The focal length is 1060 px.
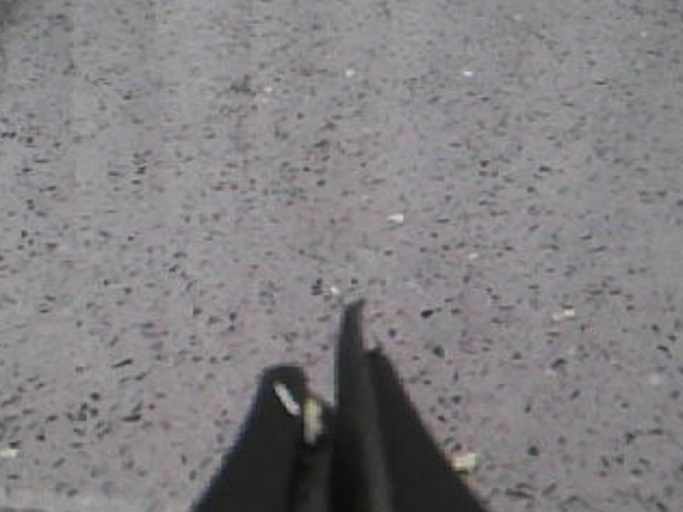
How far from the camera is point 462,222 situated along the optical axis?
250mm

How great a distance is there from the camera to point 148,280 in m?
0.226

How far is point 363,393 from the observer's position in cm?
10.5

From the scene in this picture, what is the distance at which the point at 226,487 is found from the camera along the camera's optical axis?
89mm

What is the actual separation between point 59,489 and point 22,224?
0.077 meters

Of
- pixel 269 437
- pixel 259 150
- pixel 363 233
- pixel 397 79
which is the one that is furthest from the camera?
pixel 397 79

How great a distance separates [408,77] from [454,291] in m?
0.095

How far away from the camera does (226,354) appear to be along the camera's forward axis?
21.0 cm

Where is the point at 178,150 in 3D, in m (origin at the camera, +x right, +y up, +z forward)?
(-0.041, 0.026, 0.266)

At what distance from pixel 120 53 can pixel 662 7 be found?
0.179m

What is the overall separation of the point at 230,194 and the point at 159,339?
2.06 inches

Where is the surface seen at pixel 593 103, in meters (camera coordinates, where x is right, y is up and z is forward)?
(0.070, 0.043, 0.299)

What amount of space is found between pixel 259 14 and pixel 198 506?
0.265 m

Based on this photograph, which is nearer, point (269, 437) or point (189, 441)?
point (269, 437)

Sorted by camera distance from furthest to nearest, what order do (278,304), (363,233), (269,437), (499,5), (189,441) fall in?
(499,5), (363,233), (278,304), (189,441), (269,437)

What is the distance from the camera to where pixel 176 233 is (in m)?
0.240

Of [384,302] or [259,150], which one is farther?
[259,150]

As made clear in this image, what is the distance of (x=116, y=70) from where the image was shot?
29.8cm

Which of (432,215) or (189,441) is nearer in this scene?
(189,441)

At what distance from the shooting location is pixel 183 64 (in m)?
0.304

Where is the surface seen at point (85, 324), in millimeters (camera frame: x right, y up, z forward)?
(-51, -14, 215)

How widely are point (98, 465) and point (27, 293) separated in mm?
49

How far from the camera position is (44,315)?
216mm
